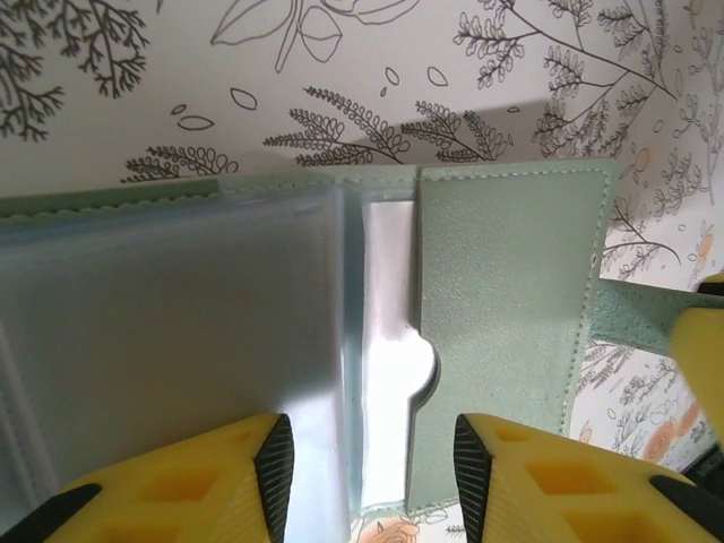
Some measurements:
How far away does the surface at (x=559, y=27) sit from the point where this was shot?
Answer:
Around 12.2 cm.
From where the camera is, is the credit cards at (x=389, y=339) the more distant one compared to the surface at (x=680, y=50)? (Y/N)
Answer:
N.
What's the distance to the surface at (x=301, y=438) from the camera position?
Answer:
Around 10.1 cm.
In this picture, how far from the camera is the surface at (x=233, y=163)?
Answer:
Around 8.6 cm.
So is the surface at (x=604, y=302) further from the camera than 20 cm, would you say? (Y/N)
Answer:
N.
